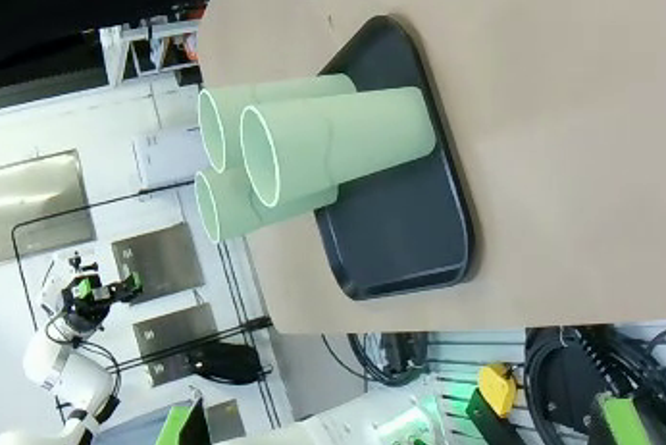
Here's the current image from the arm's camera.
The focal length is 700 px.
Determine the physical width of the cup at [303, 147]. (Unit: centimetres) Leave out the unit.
7.3
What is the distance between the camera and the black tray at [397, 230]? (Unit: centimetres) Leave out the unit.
73.4
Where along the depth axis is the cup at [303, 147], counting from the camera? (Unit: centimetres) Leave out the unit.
54.7
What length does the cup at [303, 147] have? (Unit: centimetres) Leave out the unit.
16.7
